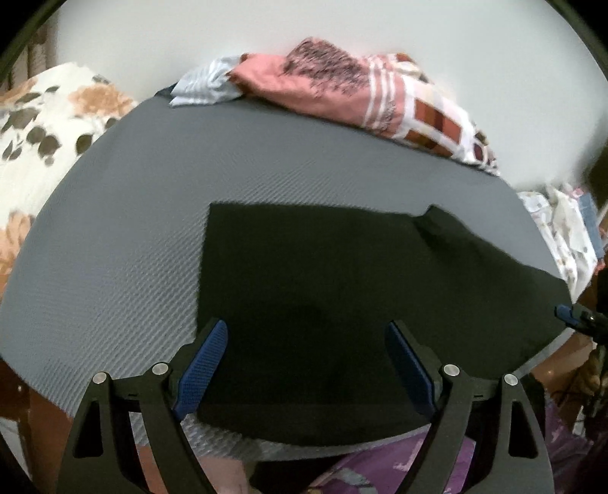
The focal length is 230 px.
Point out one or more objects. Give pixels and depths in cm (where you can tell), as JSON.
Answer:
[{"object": "striped cloth", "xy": [205, 86], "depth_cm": 33.6}, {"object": "pink patterned blanket", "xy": [361, 99], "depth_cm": 35.2}, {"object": "floral cloth", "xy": [42, 129]}, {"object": "grey mesh mat", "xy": [114, 236]}]

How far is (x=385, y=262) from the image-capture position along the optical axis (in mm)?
196

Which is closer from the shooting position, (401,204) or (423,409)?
(423,409)

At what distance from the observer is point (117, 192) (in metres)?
0.21

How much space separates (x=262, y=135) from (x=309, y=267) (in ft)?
0.83

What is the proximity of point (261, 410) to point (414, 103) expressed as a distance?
530mm

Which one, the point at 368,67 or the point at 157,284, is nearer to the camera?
the point at 157,284

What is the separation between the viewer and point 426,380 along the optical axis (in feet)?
0.22

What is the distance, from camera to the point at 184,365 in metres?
0.07

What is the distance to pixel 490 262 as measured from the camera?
229 mm

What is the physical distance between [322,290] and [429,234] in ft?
0.47

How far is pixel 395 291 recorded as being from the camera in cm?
18.6

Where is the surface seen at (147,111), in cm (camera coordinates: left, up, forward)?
(31.8, 29.3, 32.5)

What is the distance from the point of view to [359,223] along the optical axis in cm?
20.8

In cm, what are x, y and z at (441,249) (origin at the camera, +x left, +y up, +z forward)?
(-14.8, 0.8, 22.4)

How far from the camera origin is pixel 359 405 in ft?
0.46

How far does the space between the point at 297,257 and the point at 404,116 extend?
0.39 meters

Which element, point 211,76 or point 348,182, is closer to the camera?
point 348,182
